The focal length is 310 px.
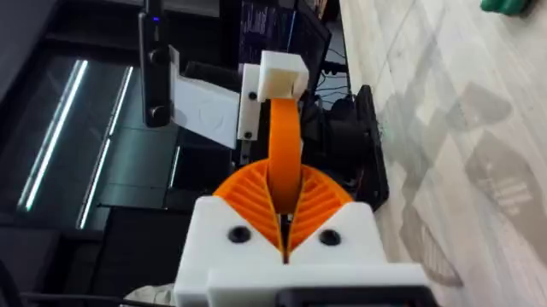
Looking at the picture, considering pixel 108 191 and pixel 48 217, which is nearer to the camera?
pixel 48 217

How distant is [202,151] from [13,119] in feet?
5.244

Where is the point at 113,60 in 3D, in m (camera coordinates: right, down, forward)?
(-1.649, -0.884, 3.139)

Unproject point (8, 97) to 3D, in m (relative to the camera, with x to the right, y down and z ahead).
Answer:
(-2.224, -0.423, 2.581)

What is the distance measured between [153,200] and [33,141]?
1.102 m

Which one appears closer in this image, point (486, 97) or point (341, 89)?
point (486, 97)

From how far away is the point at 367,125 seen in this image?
0.455 m

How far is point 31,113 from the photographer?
2749 millimetres

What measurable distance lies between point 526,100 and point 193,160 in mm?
3115

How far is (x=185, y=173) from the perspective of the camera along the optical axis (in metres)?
3.072

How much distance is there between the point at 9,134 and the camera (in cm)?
259.6

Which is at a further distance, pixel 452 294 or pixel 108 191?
pixel 108 191

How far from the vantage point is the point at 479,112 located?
25.8cm

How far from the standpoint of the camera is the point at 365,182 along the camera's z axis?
447mm

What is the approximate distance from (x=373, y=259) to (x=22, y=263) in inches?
95.21

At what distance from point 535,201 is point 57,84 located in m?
3.588

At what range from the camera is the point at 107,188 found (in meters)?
2.755

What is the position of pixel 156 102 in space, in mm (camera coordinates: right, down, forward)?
(-134, -51, 348)

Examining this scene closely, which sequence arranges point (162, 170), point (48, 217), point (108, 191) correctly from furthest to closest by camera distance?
point (162, 170) > point (108, 191) > point (48, 217)

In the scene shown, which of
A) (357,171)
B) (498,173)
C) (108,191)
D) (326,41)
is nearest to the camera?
(498,173)

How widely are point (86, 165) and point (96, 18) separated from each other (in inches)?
61.33

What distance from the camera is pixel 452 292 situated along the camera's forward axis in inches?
10.45

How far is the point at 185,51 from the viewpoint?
10.207ft
